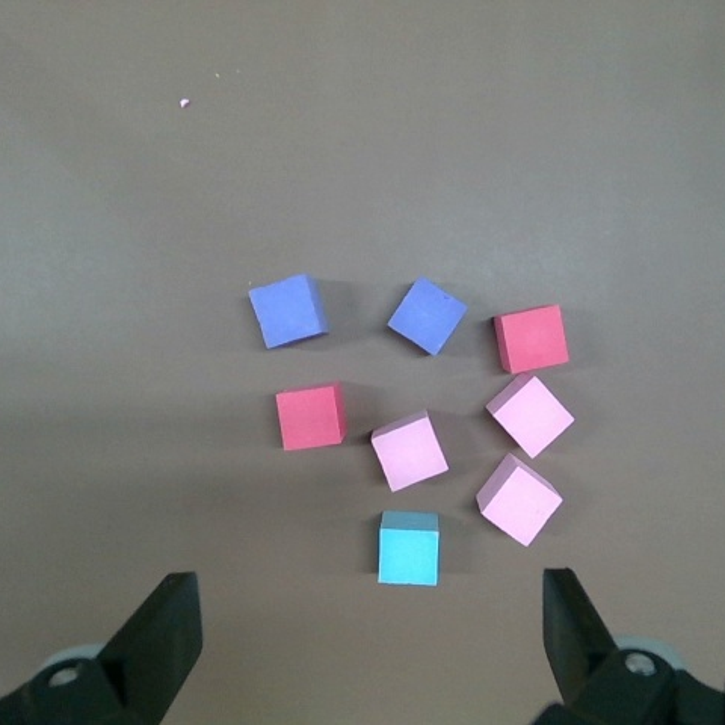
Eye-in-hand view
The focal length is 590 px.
What's the remaining forward stroke to the purple block @ column 526, row 408?
A) 301 mm
B) 861 mm
C) 606 mm
D) 427 mm
D

What's the remaining forward stroke to the red block @ column 308, row 411?
A) 153 mm
B) 92 mm
C) 256 mm
D) 429 mm
D

How far must the arm move sideways so the gripper is aligned with the purple block @ column 526, row 408?
A) right: 131 mm
B) left: 131 mm
A

State whether the red block @ column 308, row 411 appears left or right of the gripper.
A) left
B) right
A

